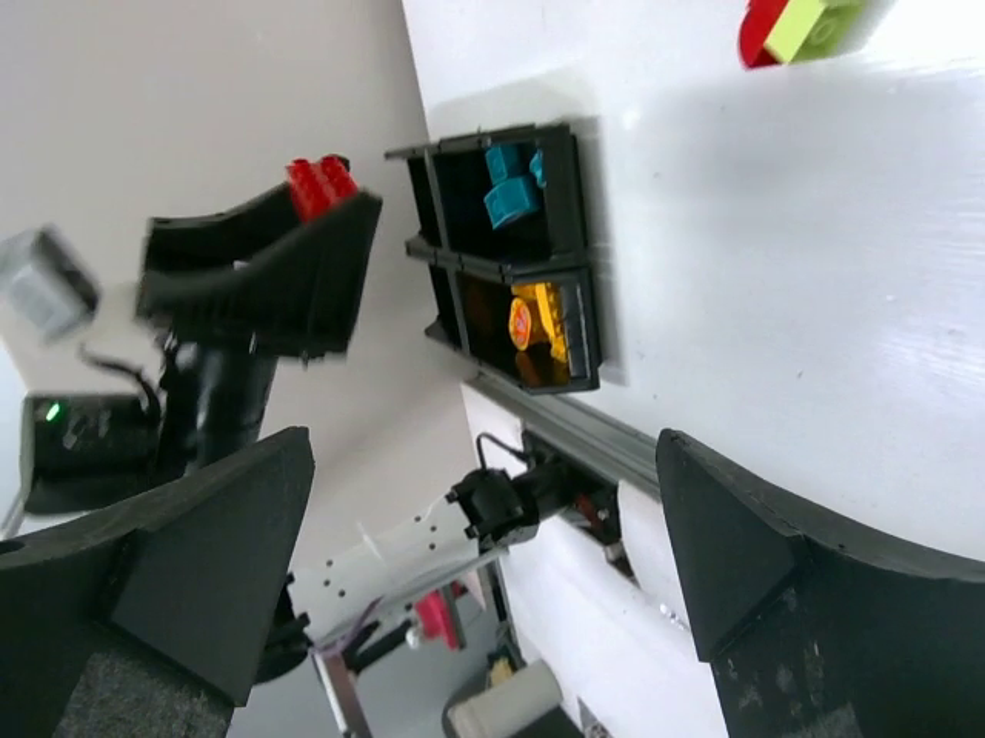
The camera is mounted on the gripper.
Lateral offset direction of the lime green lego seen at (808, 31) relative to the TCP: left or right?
right

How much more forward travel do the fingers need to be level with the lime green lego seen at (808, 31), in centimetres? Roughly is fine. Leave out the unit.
23

